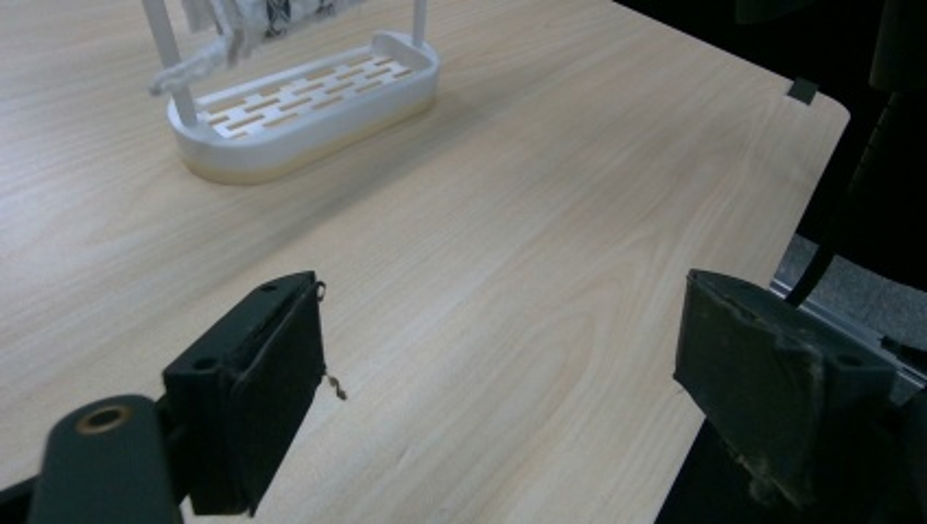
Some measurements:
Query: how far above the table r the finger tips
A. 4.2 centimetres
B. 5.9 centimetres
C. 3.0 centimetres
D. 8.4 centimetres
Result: D
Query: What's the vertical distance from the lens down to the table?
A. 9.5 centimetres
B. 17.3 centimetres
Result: B
